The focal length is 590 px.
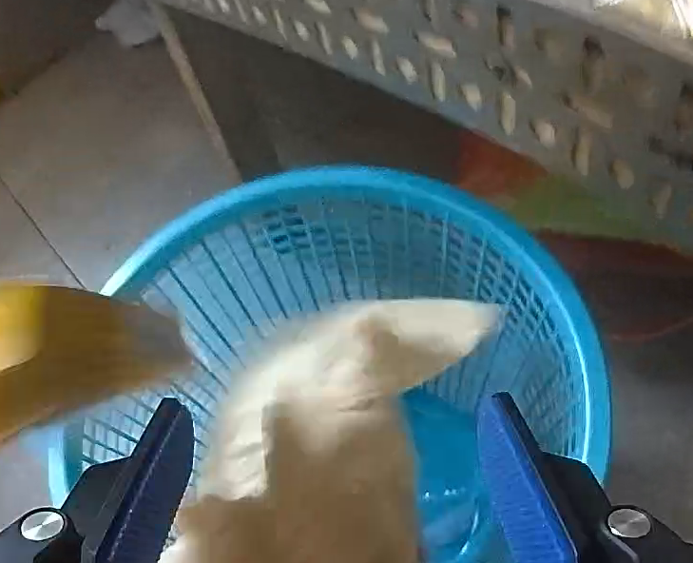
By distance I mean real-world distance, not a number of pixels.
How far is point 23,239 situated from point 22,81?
1.208 ft

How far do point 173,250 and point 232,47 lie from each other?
16.7 centimetres

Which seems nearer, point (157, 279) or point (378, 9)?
point (378, 9)

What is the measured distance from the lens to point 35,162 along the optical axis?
0.71m

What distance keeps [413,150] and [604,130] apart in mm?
437

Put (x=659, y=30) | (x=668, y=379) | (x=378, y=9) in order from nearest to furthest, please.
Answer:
(x=659, y=30) < (x=378, y=9) < (x=668, y=379)

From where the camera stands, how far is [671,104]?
12.3 cm

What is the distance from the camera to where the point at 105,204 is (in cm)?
63.6

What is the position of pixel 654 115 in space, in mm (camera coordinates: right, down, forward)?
(78, -42, 130)

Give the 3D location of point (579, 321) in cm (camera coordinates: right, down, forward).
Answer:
(9.9, 1.8, 23.6)

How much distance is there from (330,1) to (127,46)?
0.76 m

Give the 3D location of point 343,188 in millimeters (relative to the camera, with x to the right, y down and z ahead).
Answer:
(-1, -50, 315)

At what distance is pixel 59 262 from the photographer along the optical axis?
1.984 ft

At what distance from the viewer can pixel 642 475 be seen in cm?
38.6

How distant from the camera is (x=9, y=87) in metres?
0.81

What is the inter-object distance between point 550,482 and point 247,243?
27.8 centimetres

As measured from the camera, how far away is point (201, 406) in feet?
1.16

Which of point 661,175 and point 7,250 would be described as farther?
point 7,250

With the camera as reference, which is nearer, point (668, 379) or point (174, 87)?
point (668, 379)

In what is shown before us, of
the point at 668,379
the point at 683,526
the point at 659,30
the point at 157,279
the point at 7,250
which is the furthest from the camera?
the point at 7,250

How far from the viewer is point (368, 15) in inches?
7.24

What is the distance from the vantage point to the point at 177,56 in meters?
0.38

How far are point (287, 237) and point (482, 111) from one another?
0.19 metres
